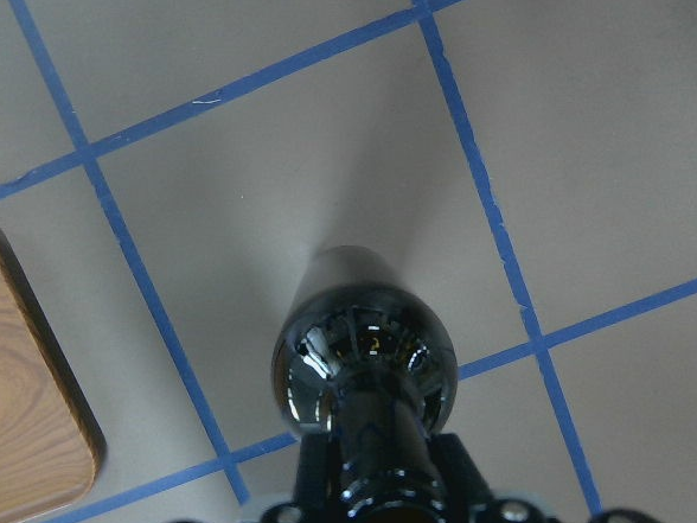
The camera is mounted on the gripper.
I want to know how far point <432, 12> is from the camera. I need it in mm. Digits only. 354
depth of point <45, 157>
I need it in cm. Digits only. 37.0
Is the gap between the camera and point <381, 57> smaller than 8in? No
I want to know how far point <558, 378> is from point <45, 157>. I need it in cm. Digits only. 38.8
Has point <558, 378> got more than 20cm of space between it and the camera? Yes
